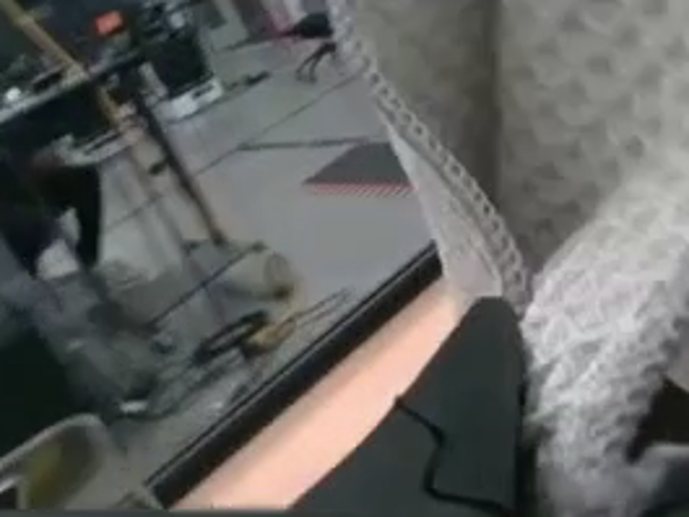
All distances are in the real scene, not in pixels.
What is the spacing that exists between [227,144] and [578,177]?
513.9 cm

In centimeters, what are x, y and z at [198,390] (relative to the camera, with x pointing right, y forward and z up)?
(-45.1, 278.1, -41.5)

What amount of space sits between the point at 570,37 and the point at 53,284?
10.809 feet

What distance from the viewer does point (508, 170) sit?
4.56 inches

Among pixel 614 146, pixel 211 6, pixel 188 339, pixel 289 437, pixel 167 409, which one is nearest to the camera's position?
pixel 614 146

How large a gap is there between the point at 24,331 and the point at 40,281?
37.3 cm

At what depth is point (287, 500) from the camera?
1.626 ft

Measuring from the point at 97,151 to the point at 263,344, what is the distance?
961mm

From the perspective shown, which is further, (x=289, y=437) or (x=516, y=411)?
(x=289, y=437)

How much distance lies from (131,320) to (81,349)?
474 millimetres

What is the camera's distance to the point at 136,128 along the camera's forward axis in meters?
3.36

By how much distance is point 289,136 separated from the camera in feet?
16.44

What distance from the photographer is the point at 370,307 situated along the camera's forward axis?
630mm

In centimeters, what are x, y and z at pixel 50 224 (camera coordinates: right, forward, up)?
(-99.0, 300.3, 12.2)

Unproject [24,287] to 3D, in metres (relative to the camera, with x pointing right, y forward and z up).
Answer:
(-0.977, 2.746, -0.082)

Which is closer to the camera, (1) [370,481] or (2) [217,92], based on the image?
(1) [370,481]

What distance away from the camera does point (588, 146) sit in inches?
4.24

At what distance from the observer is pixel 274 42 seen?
17.739 feet

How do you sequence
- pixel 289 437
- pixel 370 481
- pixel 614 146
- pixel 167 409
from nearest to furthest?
pixel 370 481, pixel 614 146, pixel 289 437, pixel 167 409

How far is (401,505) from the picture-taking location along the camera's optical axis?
0.197 ft

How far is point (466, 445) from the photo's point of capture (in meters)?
0.07

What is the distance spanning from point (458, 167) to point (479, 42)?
0.68 inches

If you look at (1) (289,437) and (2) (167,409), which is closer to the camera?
(1) (289,437)
